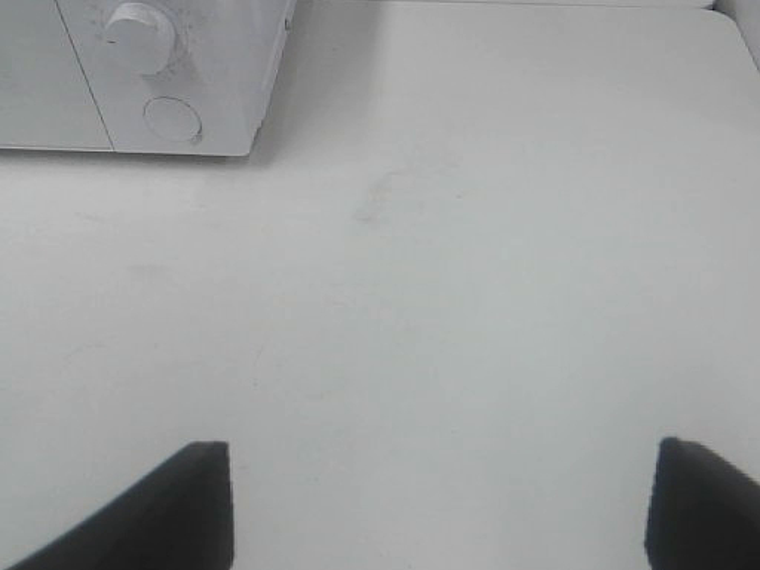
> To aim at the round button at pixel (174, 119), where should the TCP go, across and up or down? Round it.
The offset is 16 centimeters to the left and 1 centimeter up.
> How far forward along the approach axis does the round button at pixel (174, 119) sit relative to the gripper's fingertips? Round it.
40 centimeters in the pointing direction.
